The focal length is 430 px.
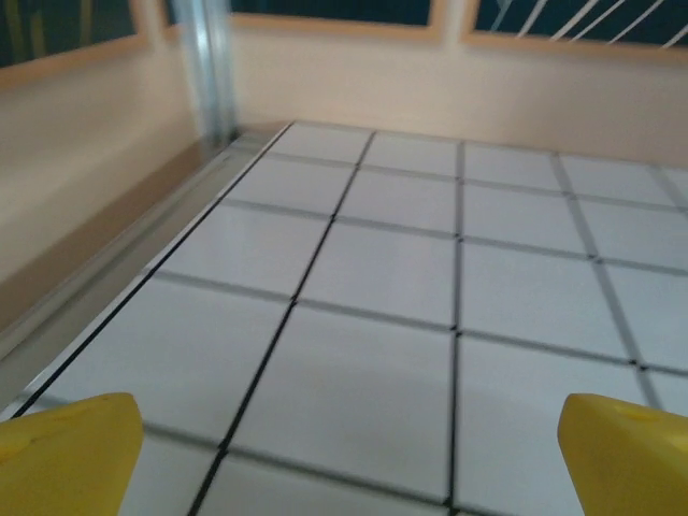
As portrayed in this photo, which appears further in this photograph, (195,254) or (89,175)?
(89,175)

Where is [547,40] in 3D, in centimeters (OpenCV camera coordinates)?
(19.9, -21.3, 40.7)

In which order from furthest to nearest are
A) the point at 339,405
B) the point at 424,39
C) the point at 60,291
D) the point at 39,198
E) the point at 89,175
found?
the point at 424,39
the point at 89,175
the point at 39,198
the point at 60,291
the point at 339,405

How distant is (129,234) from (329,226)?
155 mm

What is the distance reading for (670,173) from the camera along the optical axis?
43.4cm

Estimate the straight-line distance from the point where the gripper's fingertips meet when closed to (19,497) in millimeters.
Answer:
58

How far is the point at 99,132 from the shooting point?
35.5 cm

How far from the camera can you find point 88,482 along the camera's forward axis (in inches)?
3.03

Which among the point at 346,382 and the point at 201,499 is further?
the point at 346,382

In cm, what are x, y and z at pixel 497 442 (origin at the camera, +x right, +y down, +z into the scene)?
(7.1, 8.4, 19.5)

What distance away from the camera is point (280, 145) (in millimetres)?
458

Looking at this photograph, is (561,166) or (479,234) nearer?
(479,234)

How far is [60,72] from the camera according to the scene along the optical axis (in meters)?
0.31

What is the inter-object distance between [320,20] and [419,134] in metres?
0.16

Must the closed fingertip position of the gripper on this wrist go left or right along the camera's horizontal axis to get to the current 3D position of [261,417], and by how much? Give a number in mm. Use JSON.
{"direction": "left", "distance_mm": 39}

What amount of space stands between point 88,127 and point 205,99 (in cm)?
17.4

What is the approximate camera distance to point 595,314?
26.5 cm

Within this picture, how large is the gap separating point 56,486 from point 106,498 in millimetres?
17

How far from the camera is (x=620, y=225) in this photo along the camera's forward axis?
0.35m

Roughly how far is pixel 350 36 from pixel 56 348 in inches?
15.47

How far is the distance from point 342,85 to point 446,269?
0.28 metres

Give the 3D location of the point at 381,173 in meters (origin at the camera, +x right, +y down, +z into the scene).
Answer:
(0.038, -0.084, 0.412)

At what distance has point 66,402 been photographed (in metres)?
0.20

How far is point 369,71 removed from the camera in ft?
1.51

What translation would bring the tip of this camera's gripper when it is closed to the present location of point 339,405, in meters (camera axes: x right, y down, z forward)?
(-0.003, 0.037, 0.114)

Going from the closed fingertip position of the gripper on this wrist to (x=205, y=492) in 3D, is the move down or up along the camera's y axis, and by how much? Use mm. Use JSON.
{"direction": "down", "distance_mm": 61}

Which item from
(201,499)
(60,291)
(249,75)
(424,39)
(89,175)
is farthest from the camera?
(249,75)
